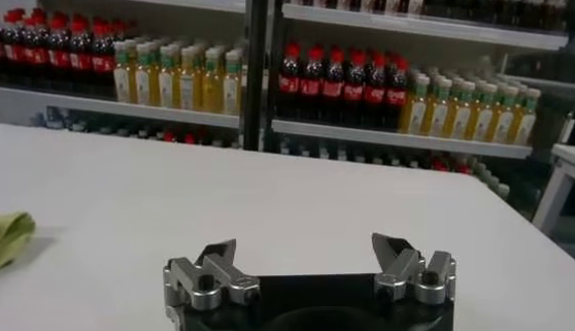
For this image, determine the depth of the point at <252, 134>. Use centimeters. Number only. 107.0
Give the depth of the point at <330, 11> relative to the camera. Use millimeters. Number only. 1028
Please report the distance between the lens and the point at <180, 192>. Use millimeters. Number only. 480
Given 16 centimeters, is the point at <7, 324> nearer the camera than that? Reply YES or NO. NO
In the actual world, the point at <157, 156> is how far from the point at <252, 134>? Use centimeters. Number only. 50.4
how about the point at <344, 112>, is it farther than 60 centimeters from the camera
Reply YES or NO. YES
